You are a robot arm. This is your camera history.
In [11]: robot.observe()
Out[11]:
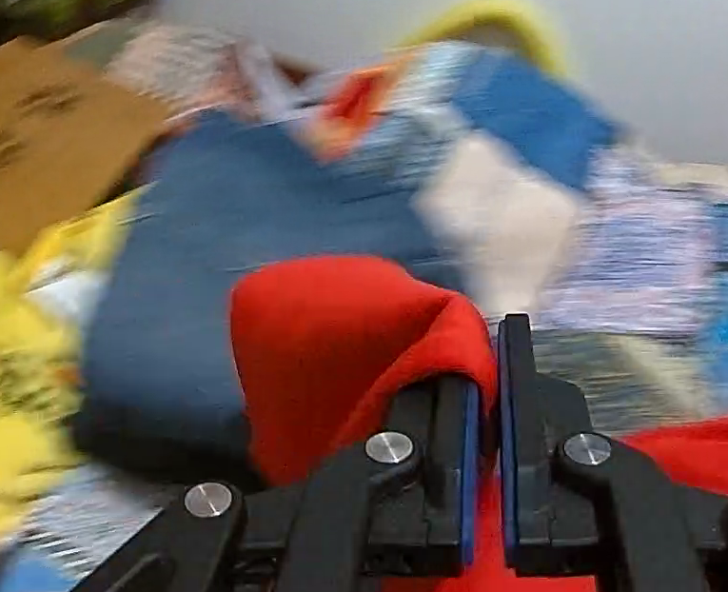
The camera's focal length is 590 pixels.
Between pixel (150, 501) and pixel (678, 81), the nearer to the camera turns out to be pixel (150, 501).
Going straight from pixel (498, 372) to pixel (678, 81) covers 139.6 cm.
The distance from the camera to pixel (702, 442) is 33.2 cm.
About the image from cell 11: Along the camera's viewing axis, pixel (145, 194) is 33.5 cm out.
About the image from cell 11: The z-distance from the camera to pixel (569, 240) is 57.0 cm.
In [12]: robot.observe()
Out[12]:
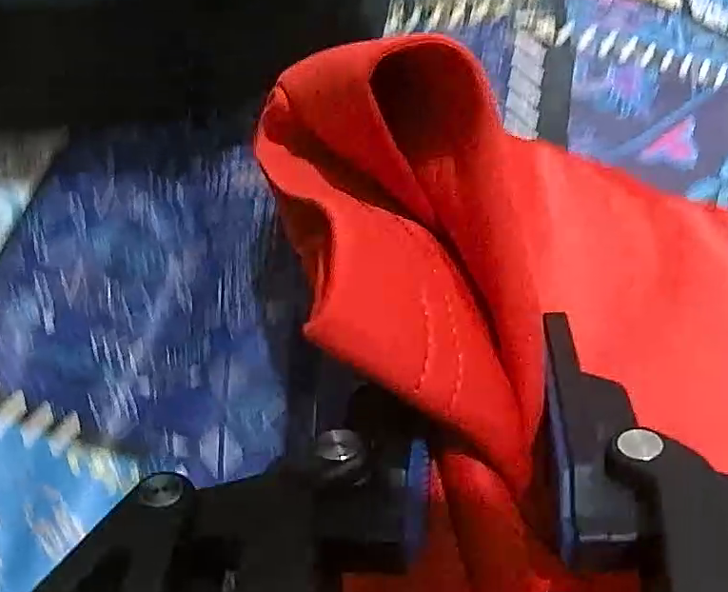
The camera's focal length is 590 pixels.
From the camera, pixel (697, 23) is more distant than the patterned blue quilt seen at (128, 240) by 3.7 cm.
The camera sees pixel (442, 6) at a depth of 22.2 cm.
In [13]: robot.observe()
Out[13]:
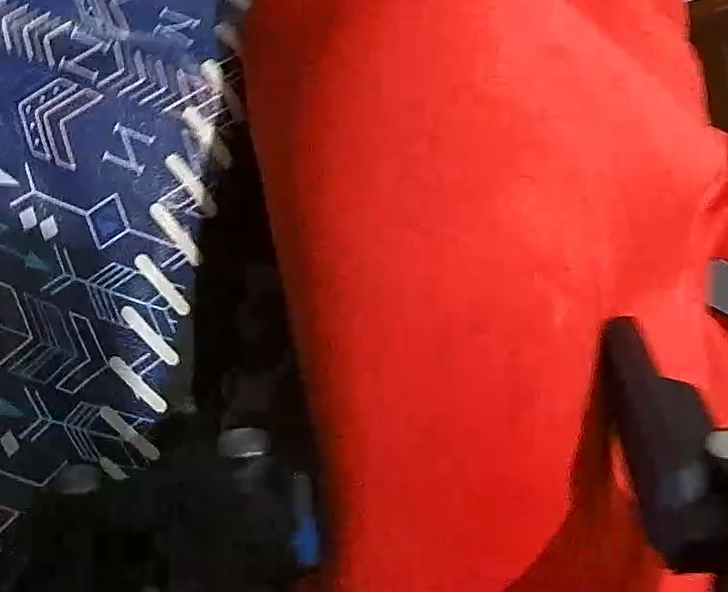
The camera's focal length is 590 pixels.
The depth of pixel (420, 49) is 9.2 cm.
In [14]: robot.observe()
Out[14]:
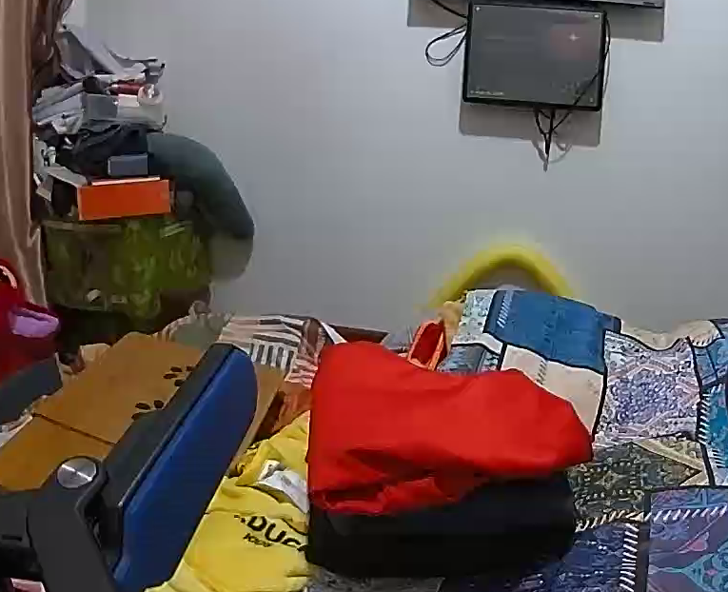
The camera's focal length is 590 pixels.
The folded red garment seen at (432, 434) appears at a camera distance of 47.7 cm.
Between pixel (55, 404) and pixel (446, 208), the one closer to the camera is pixel (55, 404).
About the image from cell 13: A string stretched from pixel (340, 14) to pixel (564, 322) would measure 6.6 cm.
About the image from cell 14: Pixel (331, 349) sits 63.1 cm from the camera.
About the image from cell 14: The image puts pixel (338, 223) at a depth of 179.4 cm.
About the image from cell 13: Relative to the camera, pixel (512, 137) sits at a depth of 9.7 cm.
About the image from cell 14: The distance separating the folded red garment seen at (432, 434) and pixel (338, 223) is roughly 136.6 cm.
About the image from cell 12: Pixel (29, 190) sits 19.4 cm from the camera.
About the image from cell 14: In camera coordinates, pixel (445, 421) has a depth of 50.2 cm.
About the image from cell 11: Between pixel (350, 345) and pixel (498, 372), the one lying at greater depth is pixel (350, 345).
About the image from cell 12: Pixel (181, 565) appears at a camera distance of 6.7 cm.
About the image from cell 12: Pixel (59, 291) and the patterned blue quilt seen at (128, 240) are 3.2 cm apart.
